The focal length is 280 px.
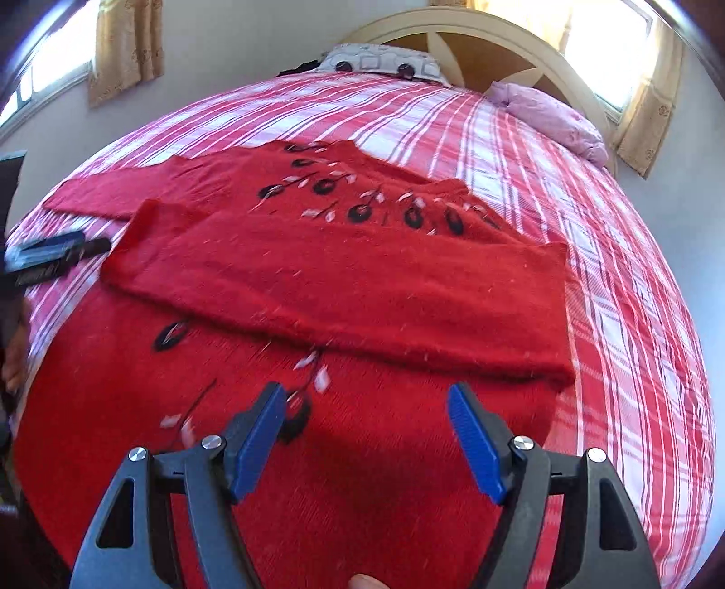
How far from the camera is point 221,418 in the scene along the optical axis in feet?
0.395

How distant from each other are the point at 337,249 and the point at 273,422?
135 millimetres

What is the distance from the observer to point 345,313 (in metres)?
0.163

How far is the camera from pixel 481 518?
10.0cm

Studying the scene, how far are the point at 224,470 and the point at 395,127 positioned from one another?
51.2 centimetres

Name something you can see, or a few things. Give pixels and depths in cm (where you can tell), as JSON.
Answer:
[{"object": "pink pillow", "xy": [552, 118], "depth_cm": 72.5}, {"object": "red knitted sweater", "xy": [362, 290], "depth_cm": 17.4}, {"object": "red-and-white plaid blanket", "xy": [635, 317]}]

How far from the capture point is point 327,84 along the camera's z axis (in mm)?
648

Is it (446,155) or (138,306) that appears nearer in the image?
(138,306)

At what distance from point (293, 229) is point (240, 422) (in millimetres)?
163

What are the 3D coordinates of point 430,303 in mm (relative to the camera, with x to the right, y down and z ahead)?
(40, -5, 168)

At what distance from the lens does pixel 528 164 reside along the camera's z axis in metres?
0.443

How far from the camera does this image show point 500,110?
794 millimetres

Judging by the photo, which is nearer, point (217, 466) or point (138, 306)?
point (217, 466)

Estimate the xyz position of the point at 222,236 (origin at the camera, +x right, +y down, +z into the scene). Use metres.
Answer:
(-0.112, -0.059, 0.193)

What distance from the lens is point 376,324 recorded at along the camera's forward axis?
0.160 m

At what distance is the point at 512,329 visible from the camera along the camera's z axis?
0.518ft

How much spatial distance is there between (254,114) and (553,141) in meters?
1.040

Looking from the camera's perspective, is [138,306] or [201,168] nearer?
[138,306]
